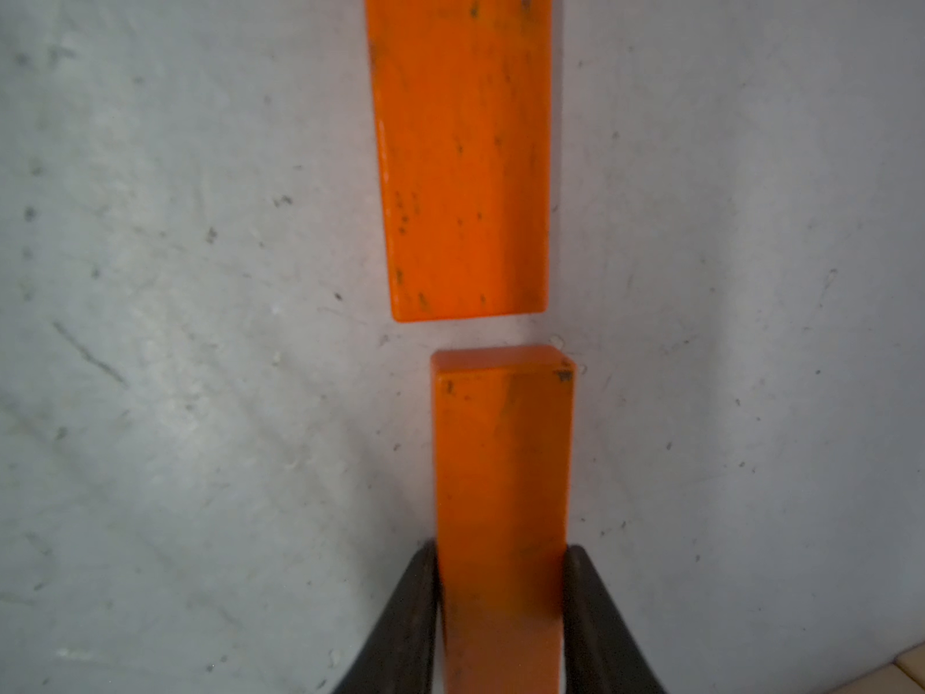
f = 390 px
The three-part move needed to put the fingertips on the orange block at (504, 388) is 1 millimeter to the right, 48 millimeters up and 0 millimeters back.
